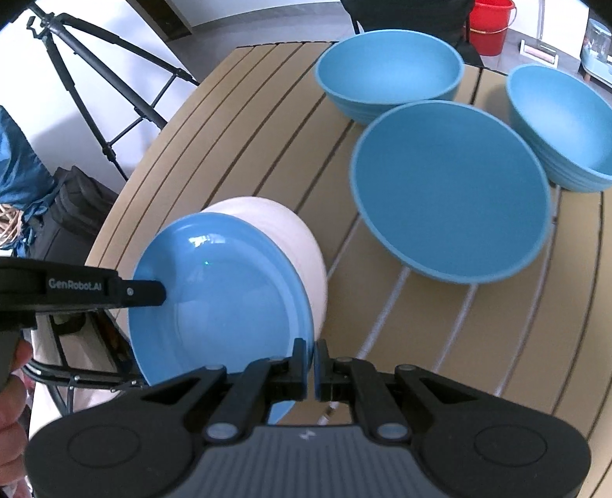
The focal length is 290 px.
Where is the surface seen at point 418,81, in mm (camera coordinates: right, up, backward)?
(124, 190, -268)

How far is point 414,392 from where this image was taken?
0.219 feet

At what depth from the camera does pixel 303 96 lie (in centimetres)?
34.7

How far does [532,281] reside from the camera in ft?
0.611

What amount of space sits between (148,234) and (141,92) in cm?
70.6

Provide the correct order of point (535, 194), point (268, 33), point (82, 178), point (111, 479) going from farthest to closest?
point (268, 33) > point (82, 178) > point (535, 194) > point (111, 479)

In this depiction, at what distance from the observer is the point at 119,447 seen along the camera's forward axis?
3.9cm

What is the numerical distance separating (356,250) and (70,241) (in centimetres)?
57.7

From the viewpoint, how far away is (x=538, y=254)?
19.1cm

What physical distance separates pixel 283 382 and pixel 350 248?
17.7 centimetres

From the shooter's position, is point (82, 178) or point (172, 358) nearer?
point (172, 358)

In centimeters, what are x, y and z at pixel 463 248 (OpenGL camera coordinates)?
(12.3, 0.3, -20.4)

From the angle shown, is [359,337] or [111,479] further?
[359,337]

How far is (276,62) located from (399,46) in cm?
22.7

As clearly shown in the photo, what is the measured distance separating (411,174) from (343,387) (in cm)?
18.9

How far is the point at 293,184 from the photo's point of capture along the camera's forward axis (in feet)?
0.973

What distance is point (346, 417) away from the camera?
200 millimetres

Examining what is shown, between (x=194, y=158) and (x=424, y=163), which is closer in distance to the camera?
(x=424, y=163)

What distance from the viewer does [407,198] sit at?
0.735 feet

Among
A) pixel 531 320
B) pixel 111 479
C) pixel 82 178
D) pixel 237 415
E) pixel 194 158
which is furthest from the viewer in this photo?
pixel 82 178

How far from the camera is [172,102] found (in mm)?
843

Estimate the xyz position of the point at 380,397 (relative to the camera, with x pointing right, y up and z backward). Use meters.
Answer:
(0.019, -0.038, -0.066)

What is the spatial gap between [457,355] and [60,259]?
69.5 centimetres
